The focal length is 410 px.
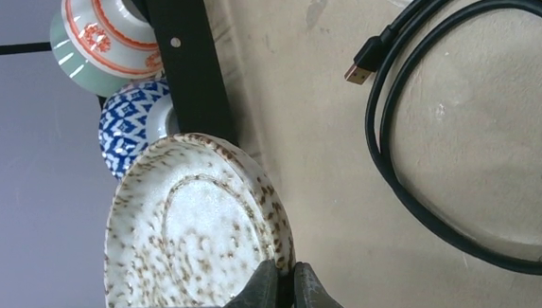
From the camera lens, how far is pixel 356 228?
28.7cm

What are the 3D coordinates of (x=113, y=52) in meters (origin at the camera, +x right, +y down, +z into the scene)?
(-0.145, -0.093, 0.387)

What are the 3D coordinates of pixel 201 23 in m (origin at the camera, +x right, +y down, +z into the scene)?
(-0.059, -0.112, 0.361)

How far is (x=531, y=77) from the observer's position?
0.167 m

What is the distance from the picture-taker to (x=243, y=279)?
165mm

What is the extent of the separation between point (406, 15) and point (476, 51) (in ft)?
0.133

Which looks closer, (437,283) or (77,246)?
(437,283)

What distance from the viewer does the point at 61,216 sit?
697mm

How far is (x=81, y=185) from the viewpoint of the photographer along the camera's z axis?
71.5 cm

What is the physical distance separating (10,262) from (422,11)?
2.327 feet

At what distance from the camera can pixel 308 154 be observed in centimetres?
31.5

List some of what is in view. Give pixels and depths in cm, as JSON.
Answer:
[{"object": "speckled grey small plate", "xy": [189, 227], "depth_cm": 18.1}]

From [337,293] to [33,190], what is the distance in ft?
1.854

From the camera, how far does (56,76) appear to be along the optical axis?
2.312ft

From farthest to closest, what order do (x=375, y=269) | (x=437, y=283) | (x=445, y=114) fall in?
(x=375, y=269) > (x=437, y=283) > (x=445, y=114)

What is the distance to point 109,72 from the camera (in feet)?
1.406

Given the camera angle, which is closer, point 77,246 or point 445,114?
point 445,114
